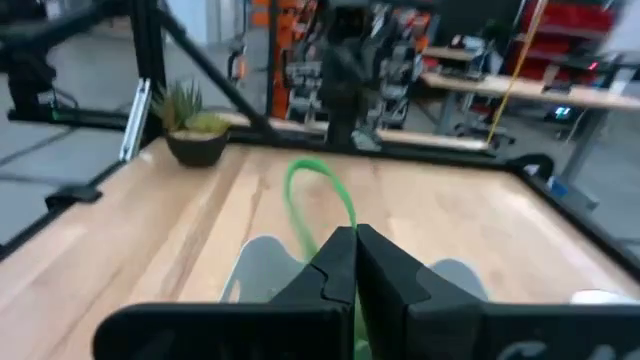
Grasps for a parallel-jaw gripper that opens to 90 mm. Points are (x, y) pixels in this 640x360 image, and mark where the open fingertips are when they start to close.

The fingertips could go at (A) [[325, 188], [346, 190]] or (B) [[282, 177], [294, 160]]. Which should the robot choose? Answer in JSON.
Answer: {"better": "A", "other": "slips"}

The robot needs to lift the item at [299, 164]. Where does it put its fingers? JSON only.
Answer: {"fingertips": [[271, 190], [303, 189]]}

